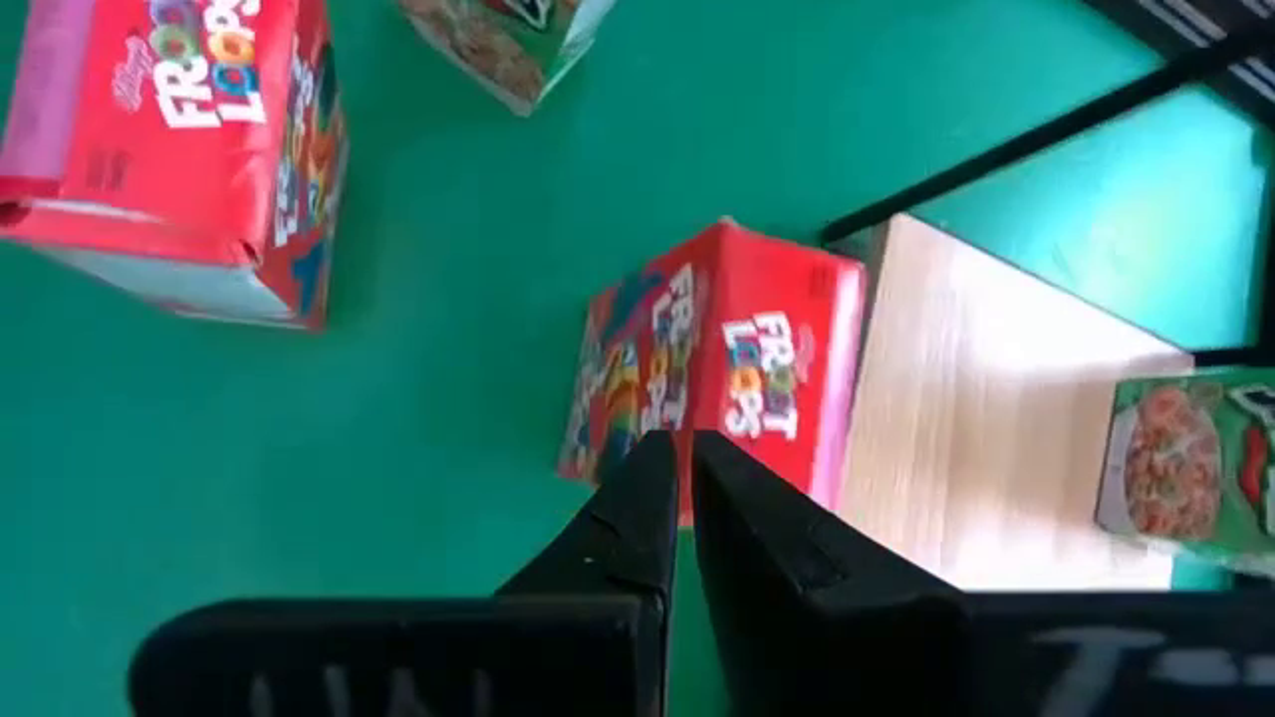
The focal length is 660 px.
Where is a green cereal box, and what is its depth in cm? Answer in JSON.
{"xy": [1188, 471], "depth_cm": 26.1}
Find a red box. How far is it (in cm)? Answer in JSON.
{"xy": [720, 349], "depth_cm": 14.7}
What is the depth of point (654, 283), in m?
0.189
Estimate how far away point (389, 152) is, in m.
0.245
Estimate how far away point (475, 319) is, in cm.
25.0
